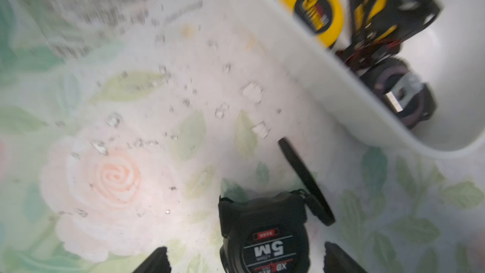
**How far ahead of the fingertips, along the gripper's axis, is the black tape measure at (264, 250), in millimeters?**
27

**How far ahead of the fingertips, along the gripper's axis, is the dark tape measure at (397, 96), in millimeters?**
95

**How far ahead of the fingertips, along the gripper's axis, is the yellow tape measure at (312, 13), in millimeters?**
126

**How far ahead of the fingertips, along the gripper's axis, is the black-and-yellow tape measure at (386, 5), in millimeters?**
131

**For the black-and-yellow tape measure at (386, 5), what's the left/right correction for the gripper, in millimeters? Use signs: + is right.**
122

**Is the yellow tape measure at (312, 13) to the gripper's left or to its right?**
right

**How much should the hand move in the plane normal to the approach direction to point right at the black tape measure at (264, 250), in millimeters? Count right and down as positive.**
(16, 36)

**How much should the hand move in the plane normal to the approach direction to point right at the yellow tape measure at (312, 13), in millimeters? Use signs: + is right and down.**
(58, -113)

